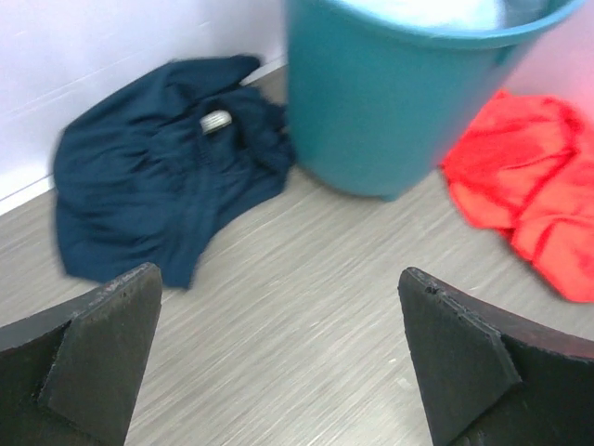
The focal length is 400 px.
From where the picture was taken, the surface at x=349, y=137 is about 38 centimetres away.
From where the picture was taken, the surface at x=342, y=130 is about 38 centimetres away.
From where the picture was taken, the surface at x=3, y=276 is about 44 centimetres away.
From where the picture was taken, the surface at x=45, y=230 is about 47 centimetres away.
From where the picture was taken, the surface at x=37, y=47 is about 39 centimetres away.
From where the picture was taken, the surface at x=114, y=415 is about 11 centimetres away.
